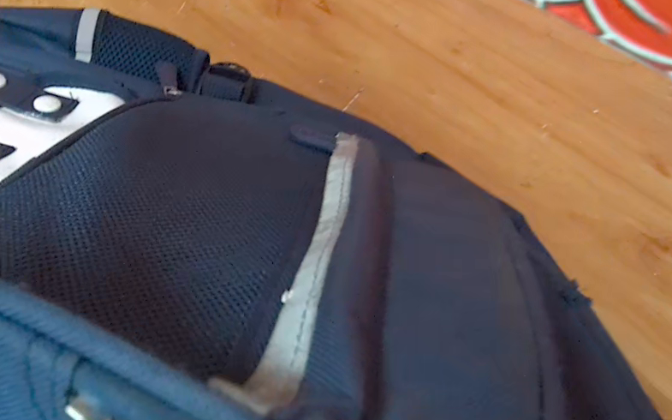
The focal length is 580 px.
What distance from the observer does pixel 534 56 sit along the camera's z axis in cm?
48.8

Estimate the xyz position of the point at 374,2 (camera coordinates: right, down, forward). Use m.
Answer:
(0.027, -0.164, 0.499)

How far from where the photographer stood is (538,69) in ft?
1.570

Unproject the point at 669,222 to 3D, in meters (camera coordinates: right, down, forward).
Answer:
(0.193, 0.006, 0.409)

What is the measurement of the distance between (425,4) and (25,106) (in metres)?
0.394

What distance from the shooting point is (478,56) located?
477 mm

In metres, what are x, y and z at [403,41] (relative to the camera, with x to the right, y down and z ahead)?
(0.047, -0.124, 0.472)

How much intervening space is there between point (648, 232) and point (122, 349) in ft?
1.251

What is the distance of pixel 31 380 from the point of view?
0.272ft

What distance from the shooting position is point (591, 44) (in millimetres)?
509

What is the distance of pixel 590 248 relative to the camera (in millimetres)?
384

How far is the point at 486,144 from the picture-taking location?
421 millimetres

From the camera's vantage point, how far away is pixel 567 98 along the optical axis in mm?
464

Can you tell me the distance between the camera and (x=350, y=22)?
0.477 metres
